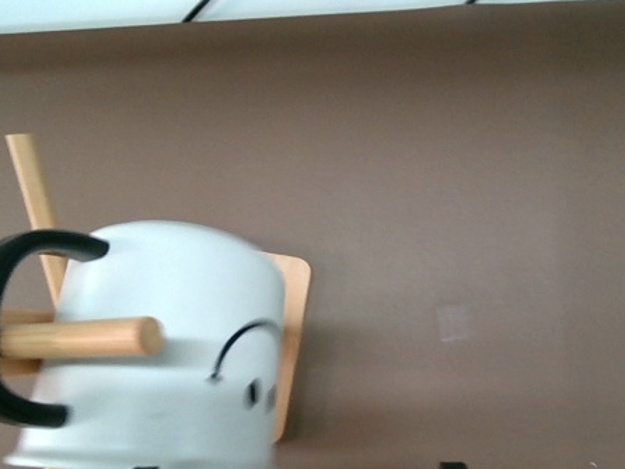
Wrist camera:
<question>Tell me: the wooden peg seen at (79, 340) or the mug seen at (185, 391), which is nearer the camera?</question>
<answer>the wooden peg</answer>
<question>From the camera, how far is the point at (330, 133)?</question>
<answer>49 centimeters</answer>
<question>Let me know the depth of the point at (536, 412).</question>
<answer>43 centimeters</answer>
